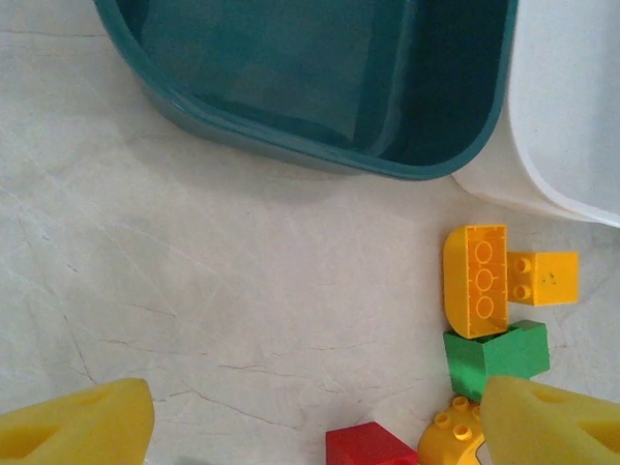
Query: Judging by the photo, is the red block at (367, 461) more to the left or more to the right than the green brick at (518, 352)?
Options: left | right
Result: left
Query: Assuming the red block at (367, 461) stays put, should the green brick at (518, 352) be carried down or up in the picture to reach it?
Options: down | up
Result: down
